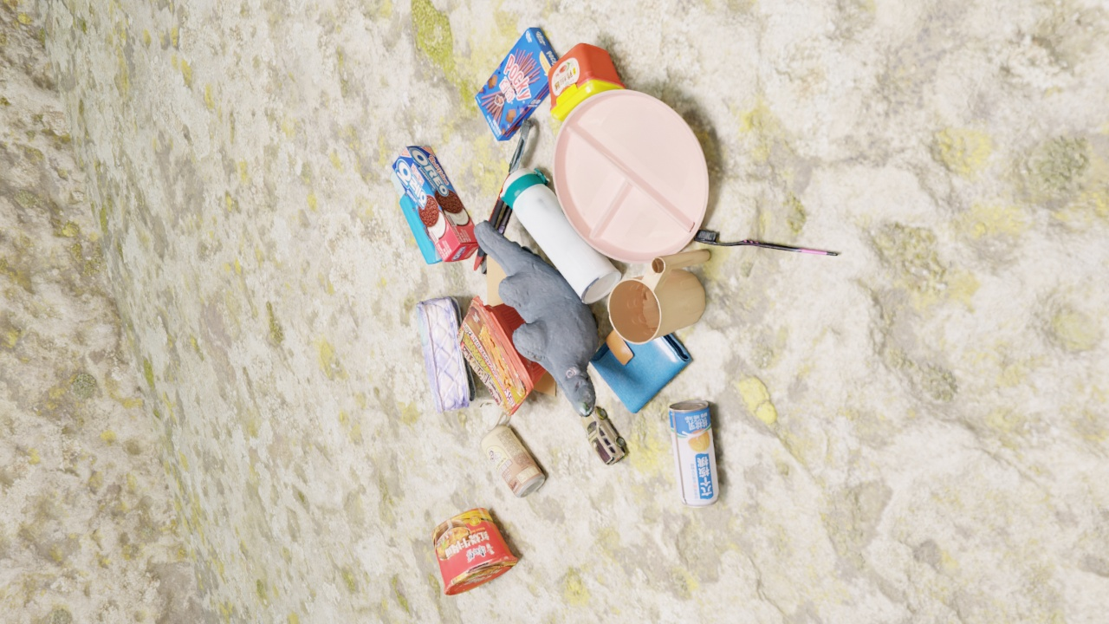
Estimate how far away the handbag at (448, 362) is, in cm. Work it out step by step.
Edge pixels: (435, 298), (455, 410)
Physical size: about 19.4 cm
Size in pixels = sqrt((455 - 435)^2 + (410 - 298)^2) = 114 px
Focal length: about 800 px
Distance = focal length * physical size / size in pixels = 800 * 19.4 / 114 = 136.1 cm
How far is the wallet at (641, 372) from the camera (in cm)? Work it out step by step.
Edge pixels: (613, 392), (674, 334)
Physical size: about 11.6 cm
Size in pixels = sqrt((674 - 613)^2 + (392 - 334)^2) = 84 px
Distance = focal length * physical size / size in pixels = 800 * 11.6 / 84 = 110.5 cm
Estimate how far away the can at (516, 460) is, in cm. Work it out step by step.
Edge pixels: (490, 430), (533, 492)
Physical size: about 12.5 cm
Size in pixels = sqrt((533 - 490)^2 + (492 - 430)^2) = 75 px
Distance = focal length * physical size / size in pixels = 800 * 12.5 / 75 = 133.3 cm
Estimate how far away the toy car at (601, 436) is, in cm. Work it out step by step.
Edge pixels: (589, 414), (619, 461)
Physical size: about 8.2 cm
Size in pixels = sqrt((619 - 589)^2 + (461 - 414)^2) = 56 px
Distance = focal length * physical size / size in pixels = 800 * 8.2 / 56 = 117.1 cm
